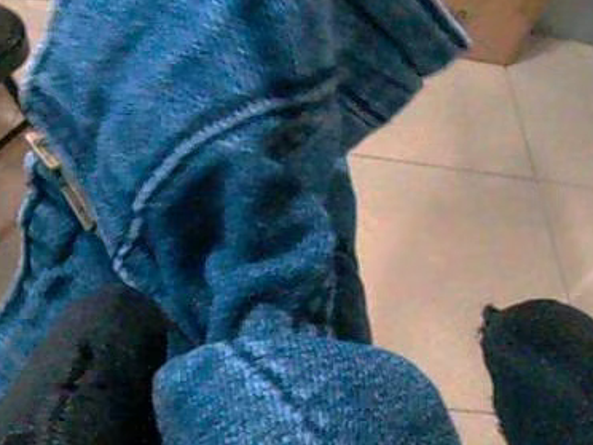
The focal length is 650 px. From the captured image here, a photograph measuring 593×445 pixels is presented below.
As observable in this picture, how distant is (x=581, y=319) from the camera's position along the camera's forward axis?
0.09m

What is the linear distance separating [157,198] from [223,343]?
2.9 cm

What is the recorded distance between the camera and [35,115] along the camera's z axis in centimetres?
10.7

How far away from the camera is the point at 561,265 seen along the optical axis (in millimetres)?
1087

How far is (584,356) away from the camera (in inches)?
3.17

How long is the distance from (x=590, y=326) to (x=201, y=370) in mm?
54

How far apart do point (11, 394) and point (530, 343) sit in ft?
0.21

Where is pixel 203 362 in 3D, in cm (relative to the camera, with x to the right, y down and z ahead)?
(-1.0, 1.6, 7.1)

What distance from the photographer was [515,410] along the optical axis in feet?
0.28

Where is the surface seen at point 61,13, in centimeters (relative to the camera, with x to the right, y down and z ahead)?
(-3.6, -3.2, 9.9)

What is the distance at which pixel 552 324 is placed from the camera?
88 mm

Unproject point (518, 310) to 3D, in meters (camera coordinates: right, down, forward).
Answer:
(0.032, 0.013, 0.094)

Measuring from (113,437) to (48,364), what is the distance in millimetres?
11

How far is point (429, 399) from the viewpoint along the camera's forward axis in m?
0.08

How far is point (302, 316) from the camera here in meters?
0.09

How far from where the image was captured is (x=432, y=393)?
83 mm
